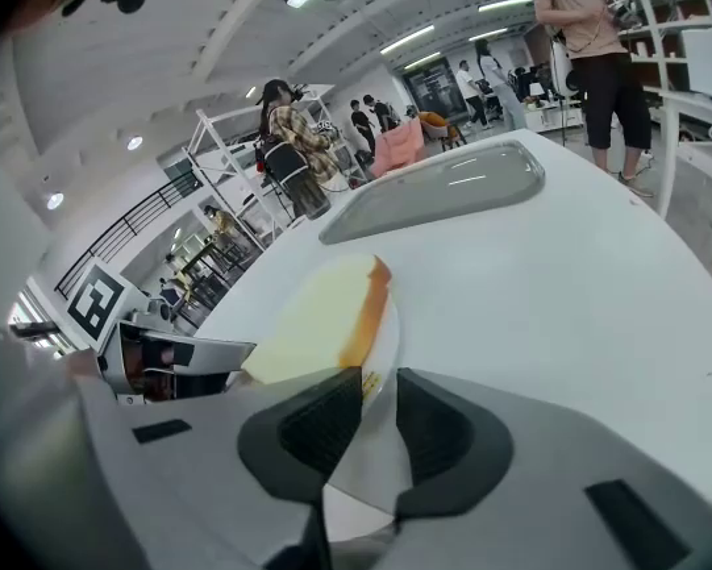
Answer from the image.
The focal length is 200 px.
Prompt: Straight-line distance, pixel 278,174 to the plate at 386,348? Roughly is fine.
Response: 553 mm.

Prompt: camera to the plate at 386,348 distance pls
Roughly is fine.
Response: 126 mm.

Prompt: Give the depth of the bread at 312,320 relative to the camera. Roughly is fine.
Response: 142 mm.

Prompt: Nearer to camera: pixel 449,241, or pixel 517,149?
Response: Pixel 449,241.

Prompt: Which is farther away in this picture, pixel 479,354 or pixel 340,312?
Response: Pixel 340,312.

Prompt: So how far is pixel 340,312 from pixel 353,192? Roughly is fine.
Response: 531 mm.

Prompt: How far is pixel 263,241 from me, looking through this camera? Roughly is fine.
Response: 2301 mm.

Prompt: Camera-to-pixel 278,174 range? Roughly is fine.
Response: 490 mm.

